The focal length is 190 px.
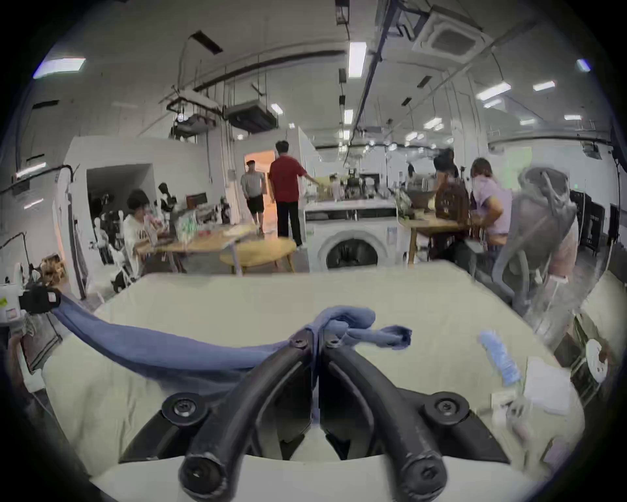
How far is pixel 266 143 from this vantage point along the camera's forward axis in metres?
5.343

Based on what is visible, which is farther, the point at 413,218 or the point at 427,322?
the point at 413,218

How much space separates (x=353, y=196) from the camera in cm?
220.7

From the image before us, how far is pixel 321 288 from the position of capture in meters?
0.765

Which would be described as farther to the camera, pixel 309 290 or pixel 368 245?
pixel 368 245

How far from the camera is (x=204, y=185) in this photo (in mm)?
5010

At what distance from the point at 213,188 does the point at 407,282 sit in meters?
6.168

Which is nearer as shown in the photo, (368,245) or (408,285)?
(408,285)

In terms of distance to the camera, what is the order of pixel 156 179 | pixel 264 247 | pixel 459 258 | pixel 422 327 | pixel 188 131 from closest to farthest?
pixel 422 327 → pixel 459 258 → pixel 264 247 → pixel 156 179 → pixel 188 131

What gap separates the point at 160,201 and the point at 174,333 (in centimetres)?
355.2

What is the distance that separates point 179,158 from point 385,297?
6006 mm

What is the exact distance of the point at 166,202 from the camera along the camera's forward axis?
2.730 m

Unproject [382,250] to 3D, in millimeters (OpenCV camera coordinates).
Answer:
(445, -5, 1144)

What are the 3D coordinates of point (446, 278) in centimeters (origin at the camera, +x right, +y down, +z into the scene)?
(60.0, 12.3, 69.3)

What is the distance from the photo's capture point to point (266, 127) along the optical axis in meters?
4.972

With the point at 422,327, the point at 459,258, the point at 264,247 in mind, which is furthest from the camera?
the point at 264,247

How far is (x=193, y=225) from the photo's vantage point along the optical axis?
105.4 cm

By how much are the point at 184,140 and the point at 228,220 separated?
12.363 feet

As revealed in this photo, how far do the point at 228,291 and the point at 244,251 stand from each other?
101.1 cm

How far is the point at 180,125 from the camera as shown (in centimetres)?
352.4

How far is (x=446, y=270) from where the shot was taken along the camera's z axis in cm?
76.5

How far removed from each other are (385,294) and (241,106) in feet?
17.706

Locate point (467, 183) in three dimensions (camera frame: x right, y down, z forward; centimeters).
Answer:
(380.6, -167.0, 336.2)
